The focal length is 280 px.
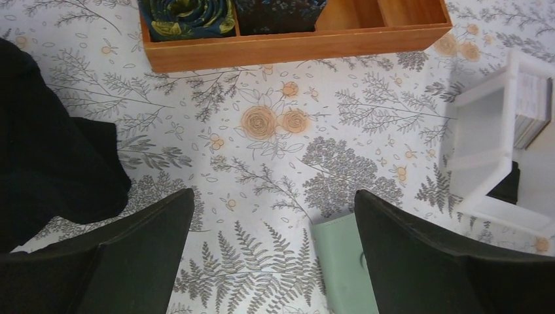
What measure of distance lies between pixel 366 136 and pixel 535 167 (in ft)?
0.700

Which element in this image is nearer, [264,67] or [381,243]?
[381,243]

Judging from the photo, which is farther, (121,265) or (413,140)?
(413,140)

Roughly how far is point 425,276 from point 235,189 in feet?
0.757

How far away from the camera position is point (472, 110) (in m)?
0.342

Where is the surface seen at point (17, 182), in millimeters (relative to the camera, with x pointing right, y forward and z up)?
(-191, 204, -16)

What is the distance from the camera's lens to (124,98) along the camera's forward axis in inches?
11.42

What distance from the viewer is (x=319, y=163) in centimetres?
31.7

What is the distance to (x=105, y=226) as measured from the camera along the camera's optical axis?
9.2cm

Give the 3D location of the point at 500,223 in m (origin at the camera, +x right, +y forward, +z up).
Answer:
(0.250, 0.314, -0.072)

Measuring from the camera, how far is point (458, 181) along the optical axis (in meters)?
0.327

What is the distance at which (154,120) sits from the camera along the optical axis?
29.2cm

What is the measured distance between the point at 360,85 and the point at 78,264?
33.9cm

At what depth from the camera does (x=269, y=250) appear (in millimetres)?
289

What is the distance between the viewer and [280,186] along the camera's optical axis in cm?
30.4

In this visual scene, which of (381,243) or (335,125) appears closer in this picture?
(381,243)

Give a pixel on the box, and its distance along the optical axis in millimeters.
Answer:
[294,51], 312 millimeters

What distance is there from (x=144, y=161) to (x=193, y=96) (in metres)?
0.085
